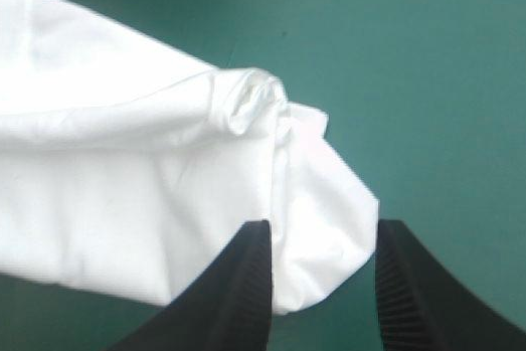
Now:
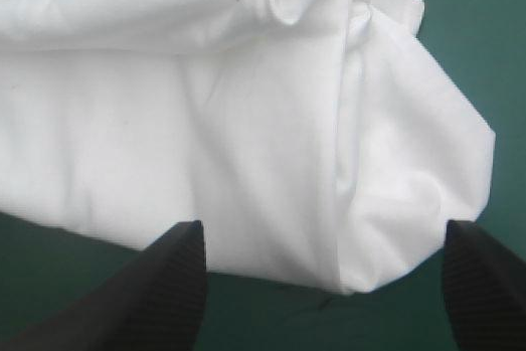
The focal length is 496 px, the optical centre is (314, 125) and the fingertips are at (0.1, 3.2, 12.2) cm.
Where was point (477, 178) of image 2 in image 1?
[368, 231]
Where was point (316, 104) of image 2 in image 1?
[256, 183]
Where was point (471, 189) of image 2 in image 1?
[364, 238]
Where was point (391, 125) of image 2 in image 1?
[308, 196]
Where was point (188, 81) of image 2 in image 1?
[162, 170]
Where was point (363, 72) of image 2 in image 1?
[288, 162]
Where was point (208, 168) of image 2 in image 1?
[177, 231]
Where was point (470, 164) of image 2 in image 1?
[363, 221]
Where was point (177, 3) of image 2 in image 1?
[162, 118]
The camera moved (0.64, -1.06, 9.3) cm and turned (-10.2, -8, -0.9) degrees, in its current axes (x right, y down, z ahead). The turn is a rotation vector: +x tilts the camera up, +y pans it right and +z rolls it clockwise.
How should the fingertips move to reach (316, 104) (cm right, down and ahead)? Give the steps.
Same point in image 1: (256, 183)
Lens distortion: small, but the point shifts too little to triangulate reliably
Depth ≈ 18.3 cm
Right of the camera = (x − centre x) × depth / focal length = (316 − 314) × 18.3 / 496 = 0.1 cm
Down from the camera = (y − centre y) × depth / focal length = (104 − 125) × 18.3 / 496 = -0.8 cm
Offset = (right, down, depth) − fingertips = (0.1, -0.8, 18.3) − (0.1, 3.2, 12.2) = (0.0, -4.0, 6.1) cm
Between the fingers? no
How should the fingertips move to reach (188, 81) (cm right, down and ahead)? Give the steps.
Same point in image 1: (162, 170)
Lens distortion: small
Corrected for the turn = (162, 170) rotated by (10.2, 8, 0.9) degrees = (235, 80)
Shift in x = 235 − 188 = 47 px
Pixels from centre = 235 − 314 = -79 px
Depth = (focal length × move right − pixels from centre × move ahead) / shift = (496 × 0.64 − (-79) × 9.3) / 47 = (317.44 − (-734.7)) / 47 = 1052.14 / 47 = 22.4 cm
Right of the camera = (x − centre x) × depth / focal length = (188 − 314) × 22.4 / 496 = -5.7 cm
Down from the camera = (y − centre y) × depth / focal length = (81 − 125) × 22.4 / 496 = -2.0 cm
Offset = (right, down, depth) − fingertips = (-5.7, -2.0, 22.4) − (0.1, 3.2, 12.2) = (-5.8, -5.2, 10.2) cm
Between the fingers? no
